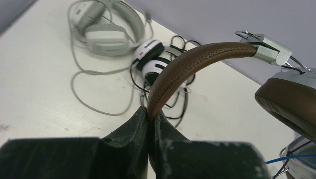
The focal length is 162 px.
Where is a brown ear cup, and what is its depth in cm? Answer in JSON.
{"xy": [290, 100], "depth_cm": 13.4}
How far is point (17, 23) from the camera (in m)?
0.40
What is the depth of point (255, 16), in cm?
49.6
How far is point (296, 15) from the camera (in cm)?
46.0
